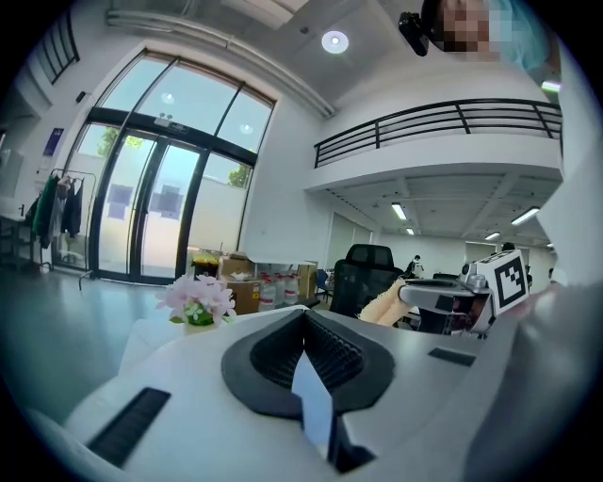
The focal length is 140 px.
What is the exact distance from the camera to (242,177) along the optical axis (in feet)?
8.211

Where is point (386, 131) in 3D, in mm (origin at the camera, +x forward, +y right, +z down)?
(2012, 1569, -2015)

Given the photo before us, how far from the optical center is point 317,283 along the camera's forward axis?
10.989ft

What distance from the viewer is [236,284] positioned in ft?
5.379

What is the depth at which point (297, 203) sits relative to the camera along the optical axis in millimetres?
3036

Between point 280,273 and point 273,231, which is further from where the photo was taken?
point 273,231

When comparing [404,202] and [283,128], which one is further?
[404,202]

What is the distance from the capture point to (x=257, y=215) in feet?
8.188

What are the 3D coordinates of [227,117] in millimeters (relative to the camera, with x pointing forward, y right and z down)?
(2076, -1454, -2416)

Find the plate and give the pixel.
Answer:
(311, 408)

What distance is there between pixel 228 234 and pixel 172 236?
0.940 m

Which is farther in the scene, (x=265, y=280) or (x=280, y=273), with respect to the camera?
(x=280, y=273)

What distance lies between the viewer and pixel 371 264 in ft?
3.246

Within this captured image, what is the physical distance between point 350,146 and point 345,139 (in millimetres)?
222

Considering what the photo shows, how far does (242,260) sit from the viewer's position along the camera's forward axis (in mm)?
2065

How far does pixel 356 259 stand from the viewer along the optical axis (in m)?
1.036

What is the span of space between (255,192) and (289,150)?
129.5 centimetres

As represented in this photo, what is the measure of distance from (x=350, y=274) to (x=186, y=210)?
2.509 metres
